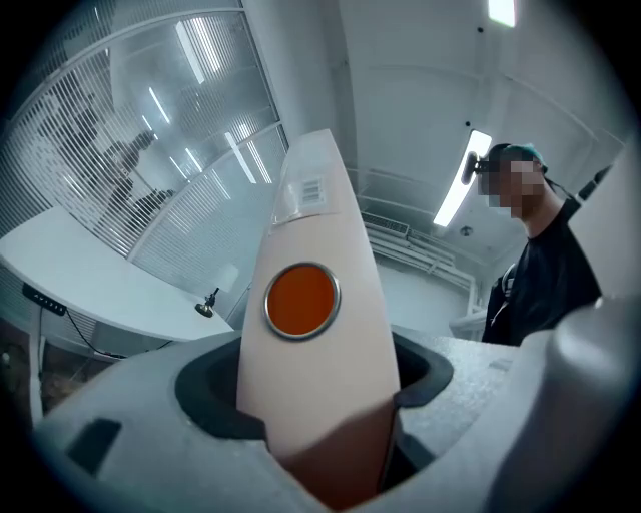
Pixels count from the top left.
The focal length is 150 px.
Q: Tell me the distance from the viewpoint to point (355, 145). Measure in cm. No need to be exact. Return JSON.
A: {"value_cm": 188}
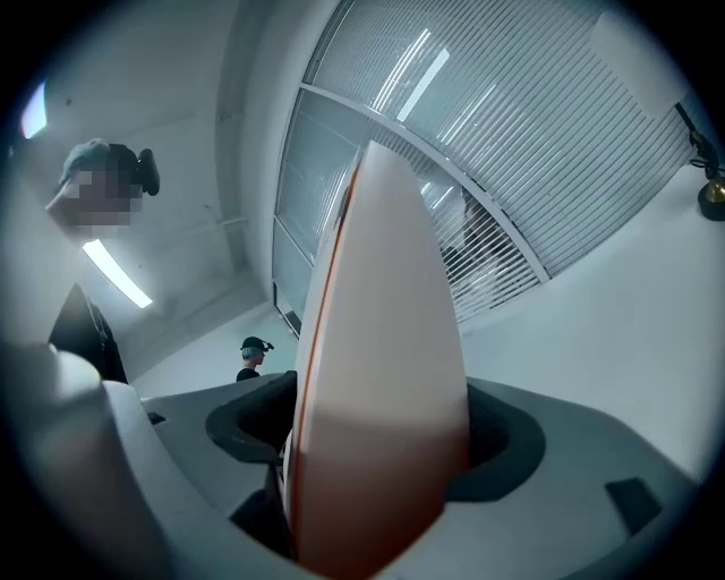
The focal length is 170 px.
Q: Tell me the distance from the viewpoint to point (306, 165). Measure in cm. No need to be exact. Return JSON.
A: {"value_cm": 90}
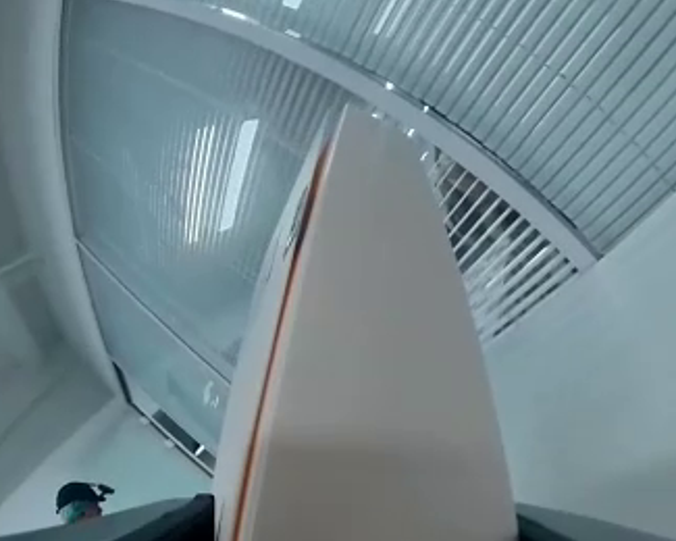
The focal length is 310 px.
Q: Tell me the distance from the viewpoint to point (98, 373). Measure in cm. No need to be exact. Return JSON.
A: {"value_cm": 239}
